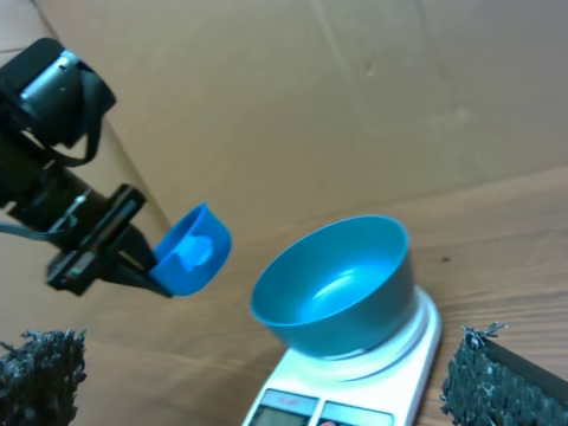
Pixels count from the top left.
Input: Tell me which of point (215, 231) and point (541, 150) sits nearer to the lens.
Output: Point (215, 231).
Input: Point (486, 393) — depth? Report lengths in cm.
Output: 8.4 centimeters.
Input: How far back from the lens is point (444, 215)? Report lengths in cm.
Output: 55.3 centimeters.
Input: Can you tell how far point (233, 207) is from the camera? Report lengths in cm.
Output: 90.6 centimeters.
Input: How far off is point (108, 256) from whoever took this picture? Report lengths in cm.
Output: 30.2 centimeters.
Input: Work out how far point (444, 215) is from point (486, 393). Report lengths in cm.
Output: 50.4 centimeters.
